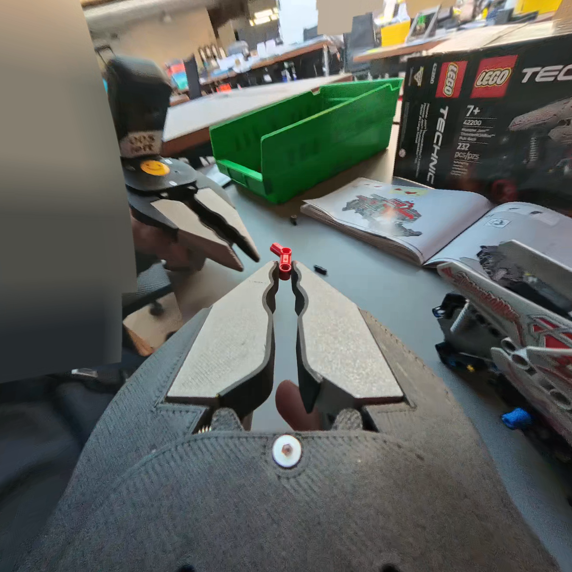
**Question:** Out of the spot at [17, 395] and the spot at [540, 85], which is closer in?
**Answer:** the spot at [17, 395]

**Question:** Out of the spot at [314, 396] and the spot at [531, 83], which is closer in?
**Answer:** the spot at [314, 396]

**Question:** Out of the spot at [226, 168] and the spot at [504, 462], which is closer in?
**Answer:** the spot at [504, 462]

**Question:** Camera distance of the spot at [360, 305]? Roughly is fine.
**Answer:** 0.22 meters

